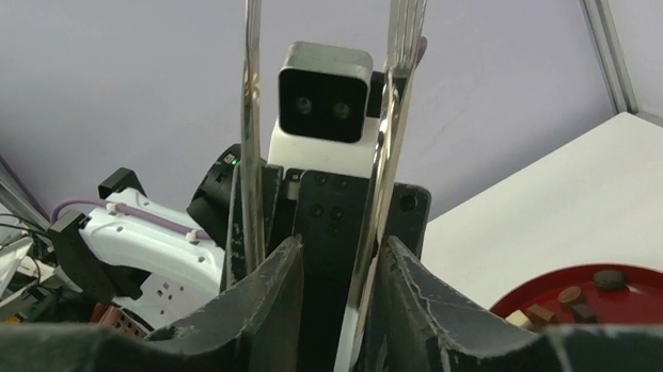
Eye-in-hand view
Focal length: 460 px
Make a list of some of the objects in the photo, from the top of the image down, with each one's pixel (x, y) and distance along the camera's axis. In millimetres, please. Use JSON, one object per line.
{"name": "brown chocolate piece", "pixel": [611, 279], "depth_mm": 569}
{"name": "brown chocolate piece", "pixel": [568, 297], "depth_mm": 588}
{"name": "brown chocolate piece", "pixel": [582, 313], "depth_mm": 556}
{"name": "brown chocolate piece", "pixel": [537, 314], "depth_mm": 590}

